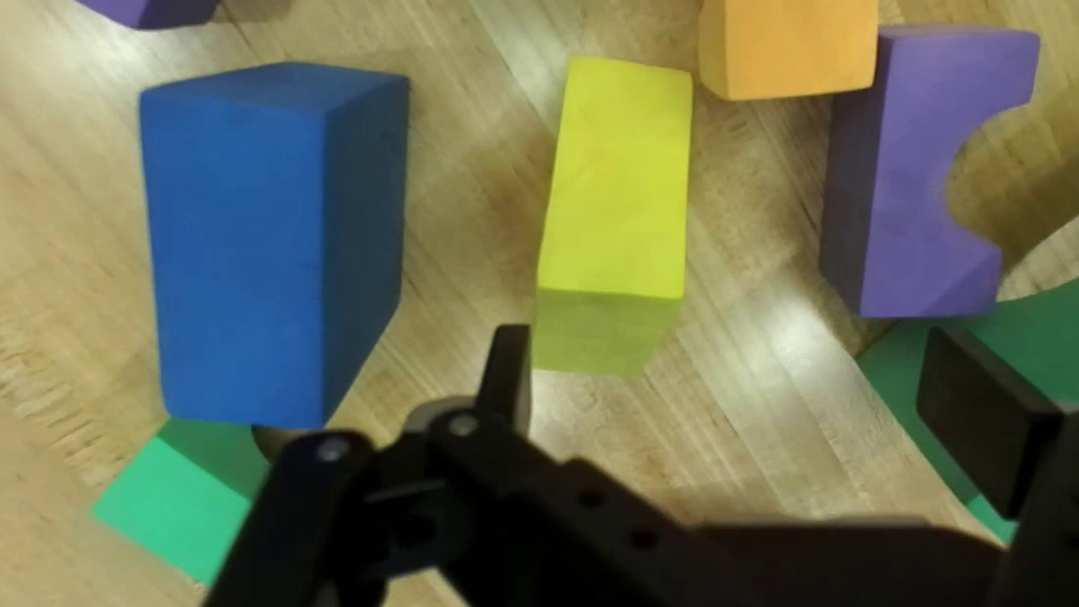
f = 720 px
Q1. How wide is the yellow block near column 614, row 238, so I know how far to open the claw?
A1. 3.7 centimetres

Q2. How far off is the yellow block near column 614, row 238 from the purple arch block near column 908, row 267?
A2. 8.1 centimetres

Q3. Please tell me how long the yellow block near column 614, row 238 is.
A3. 9.6 centimetres

Q4. Could you figure out which of the large blue block near column 275, row 141 and the yellow block near column 614, row 238 is farther away?
A4. the yellow block

